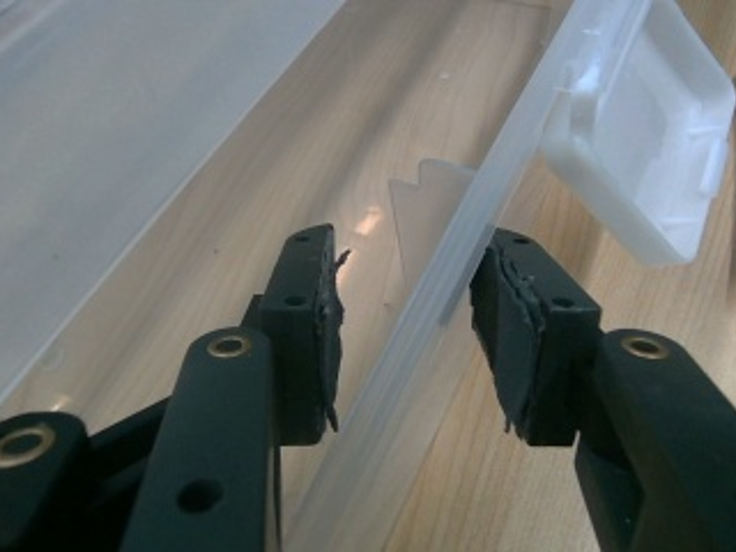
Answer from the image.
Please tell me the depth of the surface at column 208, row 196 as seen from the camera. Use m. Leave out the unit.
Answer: 0.23
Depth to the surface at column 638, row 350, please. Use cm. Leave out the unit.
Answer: 7
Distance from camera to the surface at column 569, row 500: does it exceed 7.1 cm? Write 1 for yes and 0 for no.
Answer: 1
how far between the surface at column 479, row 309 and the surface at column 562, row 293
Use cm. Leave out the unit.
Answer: 2
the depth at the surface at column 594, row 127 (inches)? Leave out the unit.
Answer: 4
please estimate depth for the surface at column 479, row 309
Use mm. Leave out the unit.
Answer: 99
